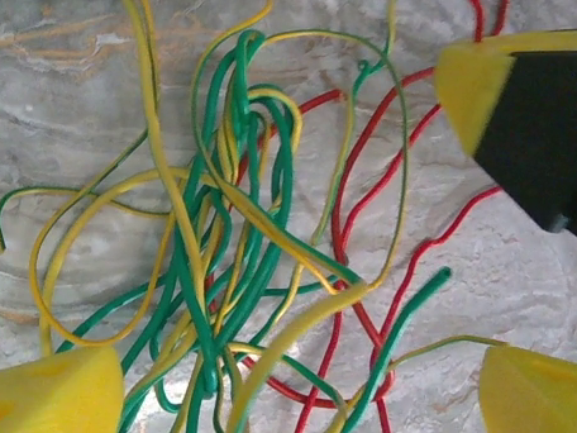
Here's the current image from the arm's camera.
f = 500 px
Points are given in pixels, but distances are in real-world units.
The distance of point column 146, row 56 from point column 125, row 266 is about 6.7 centimeters.
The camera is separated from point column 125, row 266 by 15.9 centimeters.
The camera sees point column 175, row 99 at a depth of 16.1 centimeters.
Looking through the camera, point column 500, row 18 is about 23.3 centimeters away.
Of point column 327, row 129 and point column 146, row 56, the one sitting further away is point column 327, row 129.
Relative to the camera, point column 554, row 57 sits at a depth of 13.2 centimeters.
